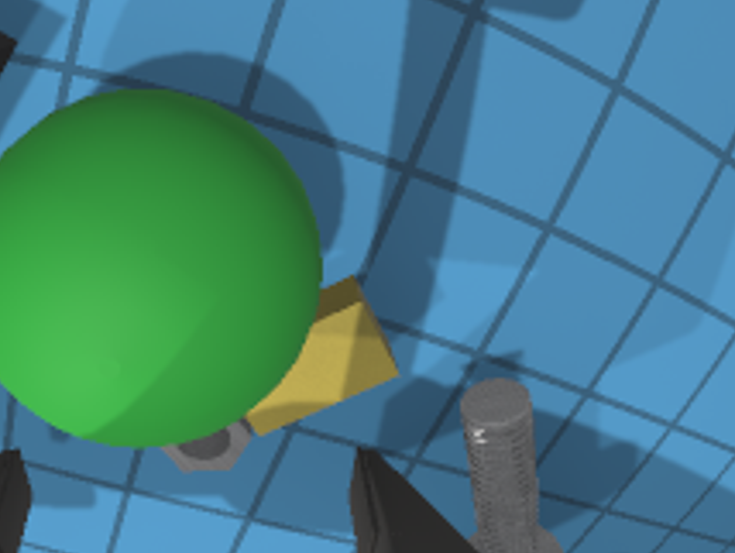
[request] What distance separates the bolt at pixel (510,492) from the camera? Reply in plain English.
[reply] Close to 14.3 cm.
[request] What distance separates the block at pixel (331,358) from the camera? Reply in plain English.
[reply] Close to 13.4 cm.
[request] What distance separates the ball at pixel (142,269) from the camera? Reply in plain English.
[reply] Close to 7.5 cm.
